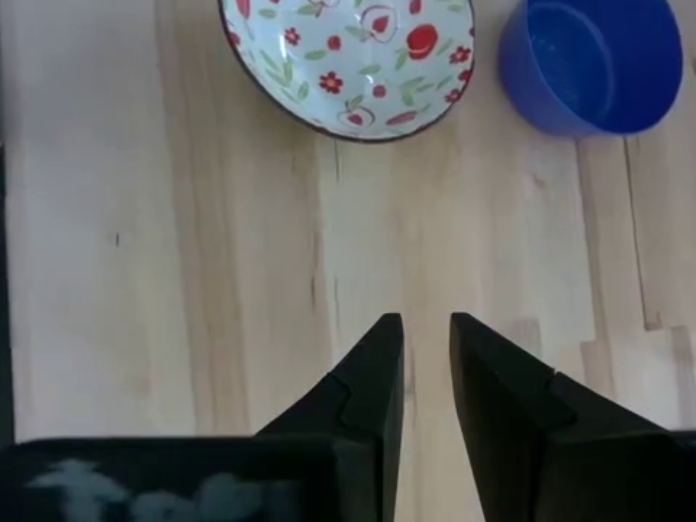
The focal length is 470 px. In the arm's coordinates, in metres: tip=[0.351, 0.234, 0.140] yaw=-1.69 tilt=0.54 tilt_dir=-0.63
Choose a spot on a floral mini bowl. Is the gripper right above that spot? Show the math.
Floral mini bowl: at (360, 63)
Spot straight below the gripper: (332, 324)
Offset right in the image ≈ 0.010 m
Offset up in the image ≈ 0.143 m
Image right, in the arm's axes = (cos(yaw), sin(yaw)) = (cos(-1.69), sin(-1.69)) = (-0.119, -0.993)
Image up, in the arm's axes = (-sin(yaw), cos(yaw)) = (0.993, -0.119)
Move = offset right · image right + offset up · image up = 0.010 · (-0.119, -0.993) + 0.143 · (0.993, -0.119) = (0.141, -0.027) m
Goal = tip + move = (0.351, 0.234) + (0.141, -0.027) = (0.492, 0.207) m
Length of the move = √(0.141² + (-0.027)²) = 0.144 m
Lined up (within 0.02 m)? 0.144 ≥ 0.02, so no
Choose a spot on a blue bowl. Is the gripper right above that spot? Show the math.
Blue bowl: at (589, 57)
Spot straight below the gripper: (332, 324)
Offset right in the image ≈ 0.178 m
Offset up in the image ≈ 0.186 m
Image right, in the arm's axes = (cos(yaw), sin(yaw)) = (cos(-1.69), sin(-1.69)) = (-0.119, -0.993)
Image up, in the arm's axes = (-sin(yaw), cos(yaw)) = (0.993, -0.119)
Move = offset right · image right + offset up · image up = 0.178 · (-0.119, -0.993) + 0.186 · (0.993, -0.119) = (0.164, -0.199) m
Goal = tip + move = (0.351, 0.234) + (0.164, -0.199) = (0.515, 0.035) m
Length of the move = √(0.164² + (-0.199)²) = 0.258 m
Lined up (within 0.02 m)? 0.258 ≥ 0.02, so no
